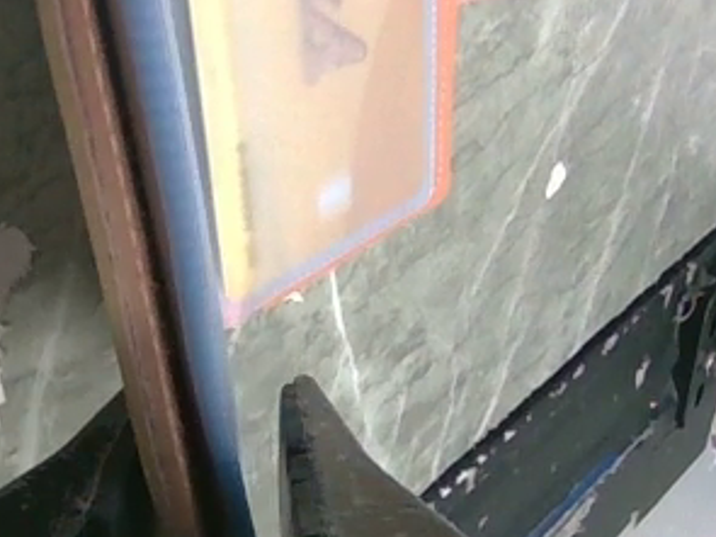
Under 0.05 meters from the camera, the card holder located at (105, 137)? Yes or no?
No.

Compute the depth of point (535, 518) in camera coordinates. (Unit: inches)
About 14 inches.

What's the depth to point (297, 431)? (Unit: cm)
About 12 centimeters.

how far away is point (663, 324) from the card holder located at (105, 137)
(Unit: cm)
About 33 centimeters.

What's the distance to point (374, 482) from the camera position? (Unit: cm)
About 10 centimeters.

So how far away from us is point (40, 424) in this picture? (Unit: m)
About 0.17 meters.

